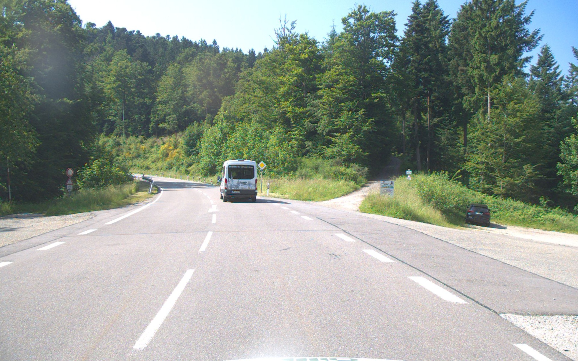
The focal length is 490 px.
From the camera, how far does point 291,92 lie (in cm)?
7793

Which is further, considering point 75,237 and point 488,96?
point 488,96

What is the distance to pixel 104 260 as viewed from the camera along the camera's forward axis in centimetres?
922

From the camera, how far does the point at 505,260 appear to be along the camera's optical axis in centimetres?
1033

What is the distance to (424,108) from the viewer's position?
7054cm

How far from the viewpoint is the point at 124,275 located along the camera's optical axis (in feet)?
25.5

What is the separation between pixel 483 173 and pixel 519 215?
1868cm

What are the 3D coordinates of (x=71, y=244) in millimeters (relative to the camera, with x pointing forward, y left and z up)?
(11777, 5387, -1550)

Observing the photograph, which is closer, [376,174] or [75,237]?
[75,237]

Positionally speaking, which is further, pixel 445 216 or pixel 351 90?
pixel 351 90

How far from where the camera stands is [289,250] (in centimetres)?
1031

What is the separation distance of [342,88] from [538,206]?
91.3 feet

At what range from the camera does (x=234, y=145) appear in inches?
2684

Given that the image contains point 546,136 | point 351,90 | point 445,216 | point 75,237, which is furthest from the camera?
point 351,90

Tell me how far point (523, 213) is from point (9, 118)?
4172cm

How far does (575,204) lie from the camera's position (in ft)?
164

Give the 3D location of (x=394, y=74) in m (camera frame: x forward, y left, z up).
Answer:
(62.22, -12.92, 12.56)

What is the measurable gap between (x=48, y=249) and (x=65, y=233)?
3.52 metres

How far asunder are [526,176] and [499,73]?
37.9ft

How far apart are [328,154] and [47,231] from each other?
49.9 metres

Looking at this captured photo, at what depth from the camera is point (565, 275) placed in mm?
8870

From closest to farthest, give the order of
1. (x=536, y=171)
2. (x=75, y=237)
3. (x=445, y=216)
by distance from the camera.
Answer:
(x=75, y=237) → (x=445, y=216) → (x=536, y=171)

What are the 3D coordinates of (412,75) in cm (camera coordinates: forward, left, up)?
(7067, -1731, 1409)
